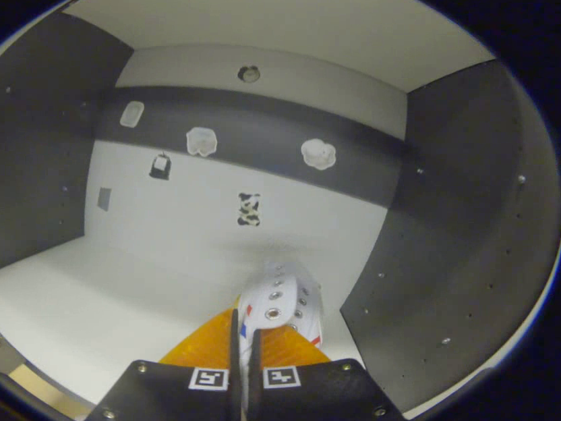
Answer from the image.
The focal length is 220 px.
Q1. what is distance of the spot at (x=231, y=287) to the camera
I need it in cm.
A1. 31.5 cm.

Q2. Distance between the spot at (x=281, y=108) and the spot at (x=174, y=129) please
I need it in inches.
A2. 6.1 in.

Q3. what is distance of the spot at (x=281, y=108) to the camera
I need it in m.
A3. 0.270 m.

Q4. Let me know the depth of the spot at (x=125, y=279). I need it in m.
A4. 0.230 m.

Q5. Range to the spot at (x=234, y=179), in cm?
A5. 29.3 cm.

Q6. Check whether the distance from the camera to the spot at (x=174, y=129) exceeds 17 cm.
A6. Yep.

